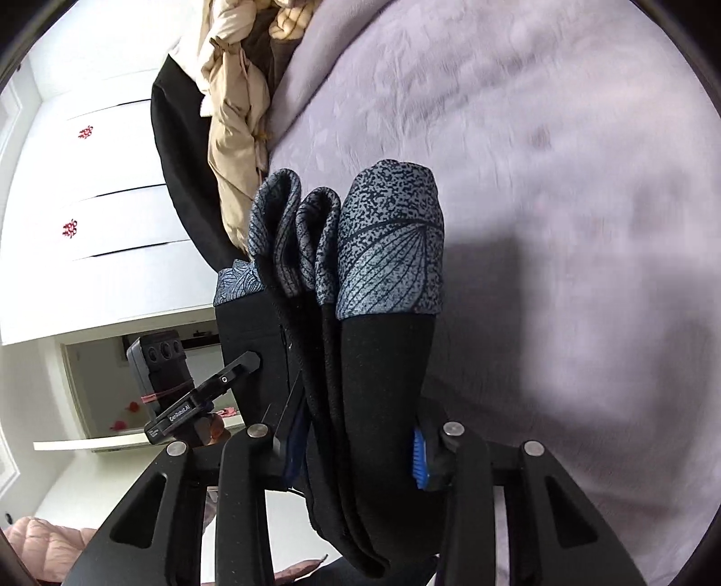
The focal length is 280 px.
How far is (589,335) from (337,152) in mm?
288

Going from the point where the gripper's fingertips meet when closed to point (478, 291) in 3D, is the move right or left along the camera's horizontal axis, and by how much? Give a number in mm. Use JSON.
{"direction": "right", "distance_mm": 78}

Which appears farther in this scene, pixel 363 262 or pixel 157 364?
pixel 157 364

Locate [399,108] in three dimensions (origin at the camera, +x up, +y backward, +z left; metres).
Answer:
(0.161, -0.181, -0.038)

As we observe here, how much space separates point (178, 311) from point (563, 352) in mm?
1575

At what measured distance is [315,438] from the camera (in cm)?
10.3

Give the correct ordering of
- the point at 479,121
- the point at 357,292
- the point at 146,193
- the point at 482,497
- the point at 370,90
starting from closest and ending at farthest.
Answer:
the point at 482,497, the point at 357,292, the point at 479,121, the point at 370,90, the point at 146,193

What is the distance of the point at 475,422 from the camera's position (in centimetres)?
17.0

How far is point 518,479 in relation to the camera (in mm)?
60

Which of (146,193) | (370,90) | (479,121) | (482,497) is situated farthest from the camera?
(146,193)

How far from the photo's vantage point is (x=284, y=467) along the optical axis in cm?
6.7

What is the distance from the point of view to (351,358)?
0.088 metres

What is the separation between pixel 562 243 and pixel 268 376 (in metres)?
0.242

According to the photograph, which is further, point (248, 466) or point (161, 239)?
point (161, 239)

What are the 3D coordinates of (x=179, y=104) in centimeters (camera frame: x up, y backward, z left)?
(38.7, -34.1, 33.3)

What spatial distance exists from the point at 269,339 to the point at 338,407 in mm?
146

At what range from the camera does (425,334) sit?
0.087m

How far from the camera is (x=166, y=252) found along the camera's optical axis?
1.230 meters

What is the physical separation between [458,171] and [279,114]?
36.4 centimetres

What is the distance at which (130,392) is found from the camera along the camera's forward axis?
2375mm

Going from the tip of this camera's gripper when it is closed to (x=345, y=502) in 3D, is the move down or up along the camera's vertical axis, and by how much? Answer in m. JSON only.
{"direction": "down", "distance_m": 0.047}

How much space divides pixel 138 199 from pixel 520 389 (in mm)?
1760

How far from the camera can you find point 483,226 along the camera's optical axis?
154 millimetres

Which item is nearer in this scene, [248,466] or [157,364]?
[248,466]

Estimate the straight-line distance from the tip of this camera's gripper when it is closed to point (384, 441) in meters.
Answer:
0.045

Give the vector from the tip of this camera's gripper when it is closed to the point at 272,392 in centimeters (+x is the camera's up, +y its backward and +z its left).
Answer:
(-4.2, -10.7, 7.5)

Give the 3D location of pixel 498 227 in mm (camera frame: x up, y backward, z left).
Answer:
(47, -145, -87)
